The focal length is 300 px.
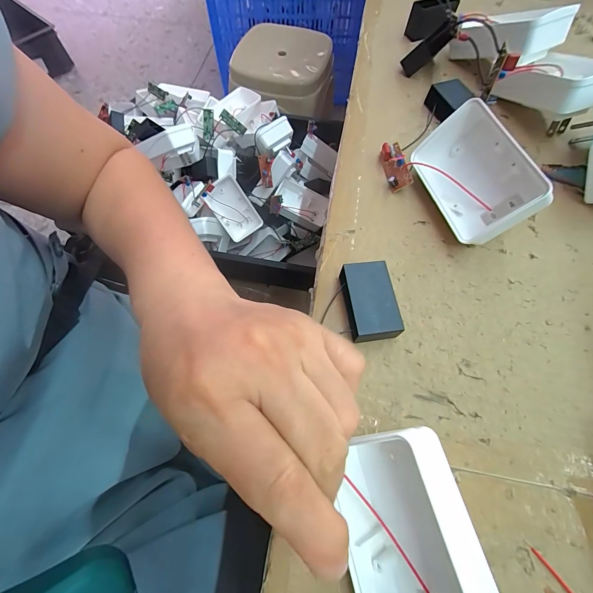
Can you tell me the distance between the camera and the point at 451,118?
21.0 cm

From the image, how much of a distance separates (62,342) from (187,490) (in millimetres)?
243

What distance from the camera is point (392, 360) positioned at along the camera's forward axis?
0.184 meters

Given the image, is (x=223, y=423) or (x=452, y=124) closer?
(x=223, y=423)

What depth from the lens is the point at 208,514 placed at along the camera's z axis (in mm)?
353

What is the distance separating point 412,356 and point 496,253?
107 mm

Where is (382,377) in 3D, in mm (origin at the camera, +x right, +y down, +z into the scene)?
(52, 49, 179)

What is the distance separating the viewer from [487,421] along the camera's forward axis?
17.0cm

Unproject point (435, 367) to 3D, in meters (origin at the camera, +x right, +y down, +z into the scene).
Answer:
(0.085, 0.044, 0.182)

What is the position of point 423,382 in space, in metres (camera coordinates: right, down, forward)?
(0.077, 0.052, 0.178)

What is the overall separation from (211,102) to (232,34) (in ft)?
3.426

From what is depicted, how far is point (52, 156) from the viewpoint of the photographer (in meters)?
0.193

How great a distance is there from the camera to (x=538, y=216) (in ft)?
0.748

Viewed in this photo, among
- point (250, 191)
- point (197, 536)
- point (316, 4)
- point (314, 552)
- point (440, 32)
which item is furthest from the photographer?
point (316, 4)

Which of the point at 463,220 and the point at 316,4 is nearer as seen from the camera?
the point at 463,220

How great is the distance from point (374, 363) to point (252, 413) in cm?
10.8

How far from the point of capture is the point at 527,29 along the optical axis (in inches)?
9.54

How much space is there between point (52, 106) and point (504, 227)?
0.997 feet

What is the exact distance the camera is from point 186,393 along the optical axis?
0.093 m

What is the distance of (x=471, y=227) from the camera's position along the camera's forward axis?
0.733ft

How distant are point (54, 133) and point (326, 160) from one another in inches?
16.41

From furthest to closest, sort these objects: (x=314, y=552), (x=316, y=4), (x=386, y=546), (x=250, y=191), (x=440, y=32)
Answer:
(x=316, y=4)
(x=250, y=191)
(x=440, y=32)
(x=386, y=546)
(x=314, y=552)

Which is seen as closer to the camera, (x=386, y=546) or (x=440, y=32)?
(x=386, y=546)
